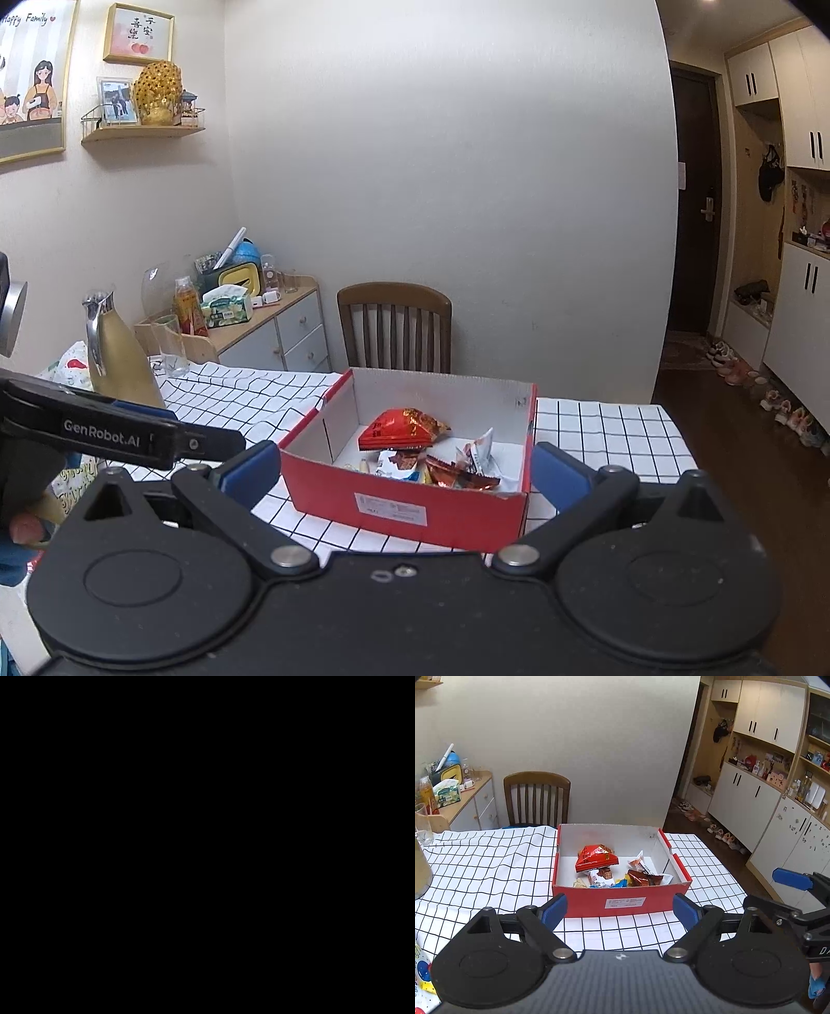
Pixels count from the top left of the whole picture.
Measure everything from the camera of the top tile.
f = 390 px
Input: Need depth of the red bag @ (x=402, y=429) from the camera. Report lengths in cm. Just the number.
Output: 49.8
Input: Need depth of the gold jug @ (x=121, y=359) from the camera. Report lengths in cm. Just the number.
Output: 55.5
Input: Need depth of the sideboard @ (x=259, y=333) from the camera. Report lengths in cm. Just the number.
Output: 104.6
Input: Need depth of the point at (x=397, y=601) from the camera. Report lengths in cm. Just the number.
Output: 4.8
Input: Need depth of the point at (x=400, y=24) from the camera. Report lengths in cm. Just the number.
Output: 91.2
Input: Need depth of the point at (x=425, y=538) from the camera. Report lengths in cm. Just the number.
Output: 38.8
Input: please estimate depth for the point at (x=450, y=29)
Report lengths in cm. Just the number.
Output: 88.8
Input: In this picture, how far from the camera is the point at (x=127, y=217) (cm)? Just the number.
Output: 85.6
